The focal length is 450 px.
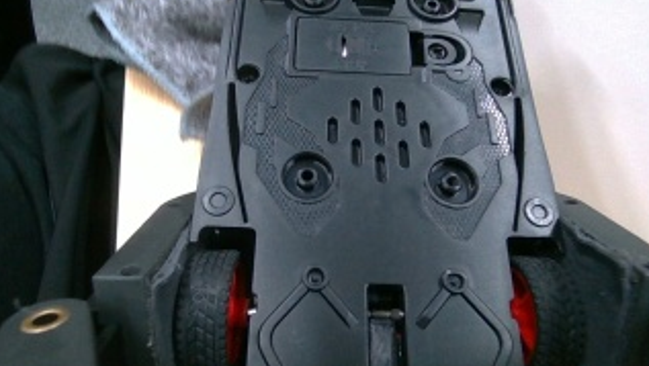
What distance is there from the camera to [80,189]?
0.258 meters

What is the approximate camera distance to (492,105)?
3.53 inches

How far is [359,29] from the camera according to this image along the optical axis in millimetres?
95

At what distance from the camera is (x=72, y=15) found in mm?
1188

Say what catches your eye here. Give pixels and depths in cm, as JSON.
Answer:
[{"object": "black toy car", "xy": [375, 174], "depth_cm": 8.3}]

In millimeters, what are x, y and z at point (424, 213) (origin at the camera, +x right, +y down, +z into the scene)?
(18, 5, 79)

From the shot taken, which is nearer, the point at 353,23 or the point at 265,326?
the point at 265,326

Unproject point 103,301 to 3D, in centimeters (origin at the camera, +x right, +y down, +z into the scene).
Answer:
(-3.2, 1.7, 6.4)

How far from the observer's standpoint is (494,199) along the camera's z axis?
0.082m

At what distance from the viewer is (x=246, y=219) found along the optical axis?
7.8cm

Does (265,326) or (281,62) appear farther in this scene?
(281,62)

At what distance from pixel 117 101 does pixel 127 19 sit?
71 mm

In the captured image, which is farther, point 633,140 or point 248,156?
point 633,140

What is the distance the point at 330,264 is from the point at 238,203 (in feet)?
0.064

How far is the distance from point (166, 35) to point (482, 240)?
0.240 meters

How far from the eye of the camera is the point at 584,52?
0.309 meters

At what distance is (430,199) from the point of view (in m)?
0.080

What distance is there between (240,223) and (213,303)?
0.046ft
